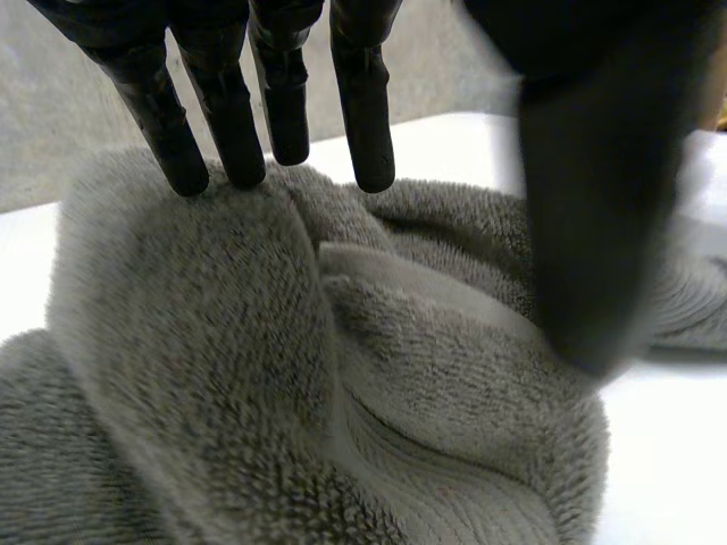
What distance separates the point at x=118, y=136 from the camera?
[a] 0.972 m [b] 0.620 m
b
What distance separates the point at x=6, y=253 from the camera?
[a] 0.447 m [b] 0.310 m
a
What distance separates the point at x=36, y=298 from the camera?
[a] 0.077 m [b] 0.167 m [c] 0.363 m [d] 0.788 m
c
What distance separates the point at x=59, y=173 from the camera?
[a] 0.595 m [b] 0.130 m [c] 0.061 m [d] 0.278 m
a
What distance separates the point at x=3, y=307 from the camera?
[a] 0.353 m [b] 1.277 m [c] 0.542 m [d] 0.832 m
a
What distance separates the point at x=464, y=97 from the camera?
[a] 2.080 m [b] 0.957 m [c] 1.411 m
b
